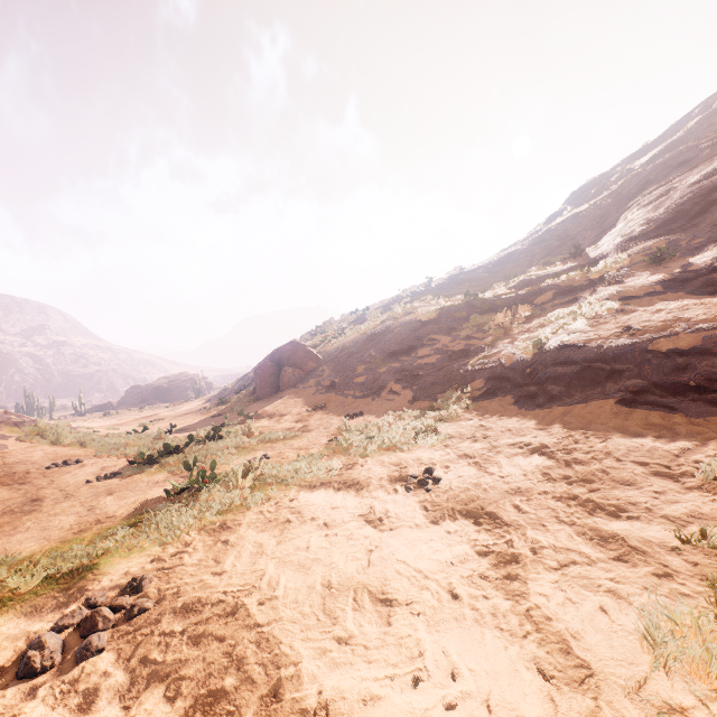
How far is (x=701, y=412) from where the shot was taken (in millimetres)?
4547

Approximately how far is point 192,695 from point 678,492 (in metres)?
4.02

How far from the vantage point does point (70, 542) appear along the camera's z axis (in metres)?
3.98

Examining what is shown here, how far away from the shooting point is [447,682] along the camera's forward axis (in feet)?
5.54

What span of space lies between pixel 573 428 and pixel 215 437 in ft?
26.4

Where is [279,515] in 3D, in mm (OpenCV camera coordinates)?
(-877, 1747, 3979)

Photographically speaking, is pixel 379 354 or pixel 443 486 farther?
pixel 379 354

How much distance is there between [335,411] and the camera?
11.4 meters

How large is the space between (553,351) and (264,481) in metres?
6.06

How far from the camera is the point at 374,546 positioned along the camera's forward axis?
3.02m

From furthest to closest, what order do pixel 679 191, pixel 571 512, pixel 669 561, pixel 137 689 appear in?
1. pixel 679 191
2. pixel 571 512
3. pixel 669 561
4. pixel 137 689

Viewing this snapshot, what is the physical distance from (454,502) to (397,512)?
609 millimetres

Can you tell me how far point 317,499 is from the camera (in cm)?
436

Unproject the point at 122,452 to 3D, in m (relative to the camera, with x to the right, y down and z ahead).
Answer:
(-6.07, 2.41, 9.23)

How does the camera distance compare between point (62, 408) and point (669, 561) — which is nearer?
point (669, 561)

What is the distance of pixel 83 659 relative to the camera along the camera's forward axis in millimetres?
2105

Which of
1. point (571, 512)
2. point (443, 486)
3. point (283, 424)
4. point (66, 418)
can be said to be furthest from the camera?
point (66, 418)

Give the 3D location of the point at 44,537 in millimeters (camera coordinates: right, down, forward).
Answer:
(-3766, 2142, 4297)

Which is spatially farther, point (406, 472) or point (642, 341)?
point (642, 341)

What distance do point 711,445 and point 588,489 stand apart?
5.22ft

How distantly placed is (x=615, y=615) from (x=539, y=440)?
337cm

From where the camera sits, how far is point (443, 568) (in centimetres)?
261

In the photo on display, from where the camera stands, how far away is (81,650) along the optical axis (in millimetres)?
2152
